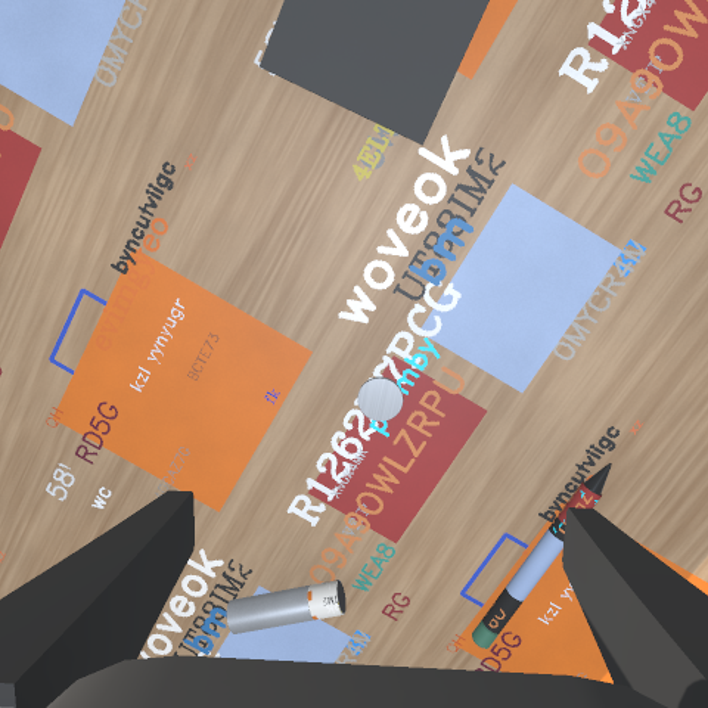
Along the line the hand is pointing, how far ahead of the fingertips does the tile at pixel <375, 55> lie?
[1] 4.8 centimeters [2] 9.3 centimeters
[2]
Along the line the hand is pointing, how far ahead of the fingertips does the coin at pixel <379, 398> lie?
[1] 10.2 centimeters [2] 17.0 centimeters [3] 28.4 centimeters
[1]
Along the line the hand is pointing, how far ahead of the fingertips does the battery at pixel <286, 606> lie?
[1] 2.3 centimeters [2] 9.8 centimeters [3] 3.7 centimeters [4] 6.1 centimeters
[2]
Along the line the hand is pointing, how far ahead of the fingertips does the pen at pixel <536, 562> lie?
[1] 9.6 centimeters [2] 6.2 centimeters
[1]
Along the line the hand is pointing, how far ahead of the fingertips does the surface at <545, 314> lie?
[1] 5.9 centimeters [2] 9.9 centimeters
[2]
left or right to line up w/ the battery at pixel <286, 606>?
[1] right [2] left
[2]
